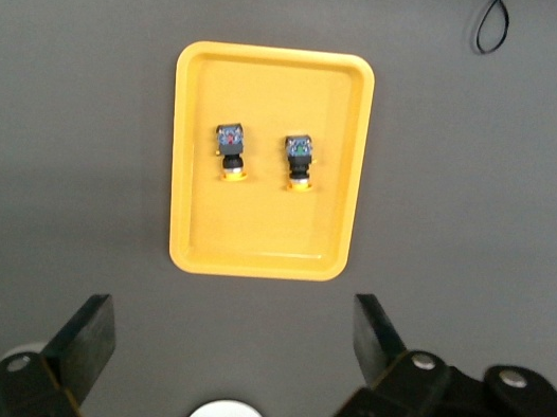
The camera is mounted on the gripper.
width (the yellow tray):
26.7 centimeters
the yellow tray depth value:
62.8 centimeters
